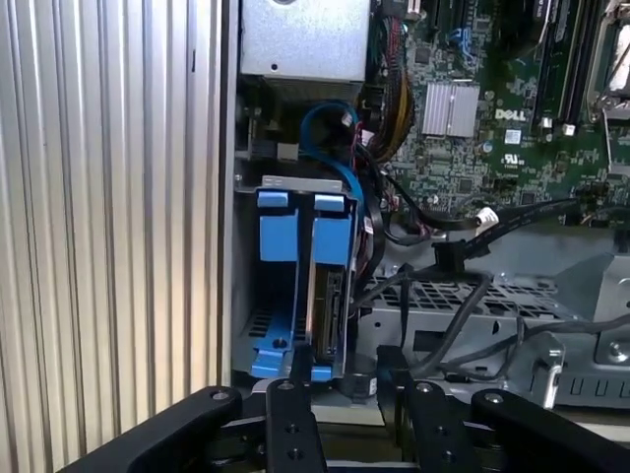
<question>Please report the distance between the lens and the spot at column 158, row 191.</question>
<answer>approx. 37.4 centimeters</answer>
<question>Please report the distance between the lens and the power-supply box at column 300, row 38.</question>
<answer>approx. 19.1 centimeters</answer>
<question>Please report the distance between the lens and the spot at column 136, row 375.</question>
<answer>approx. 41.2 centimeters</answer>
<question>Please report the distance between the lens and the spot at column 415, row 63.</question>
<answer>approx. 32.5 centimeters</answer>
